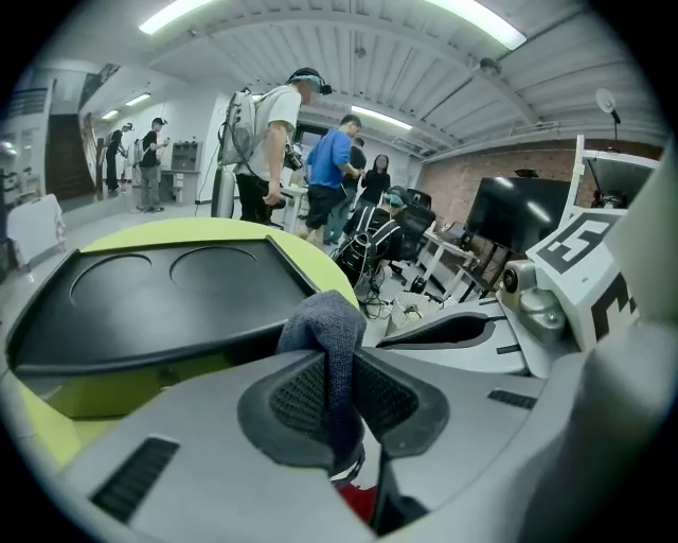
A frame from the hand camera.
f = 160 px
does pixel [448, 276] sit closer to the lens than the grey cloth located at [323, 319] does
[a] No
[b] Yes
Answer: a
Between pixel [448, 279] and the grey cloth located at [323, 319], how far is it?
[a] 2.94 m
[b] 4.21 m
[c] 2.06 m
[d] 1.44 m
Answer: a
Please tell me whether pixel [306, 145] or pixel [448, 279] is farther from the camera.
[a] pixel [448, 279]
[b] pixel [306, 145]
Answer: b
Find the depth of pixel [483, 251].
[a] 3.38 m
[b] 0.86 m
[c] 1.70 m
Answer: c
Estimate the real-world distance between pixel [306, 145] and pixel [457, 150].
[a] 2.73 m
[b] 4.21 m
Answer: b
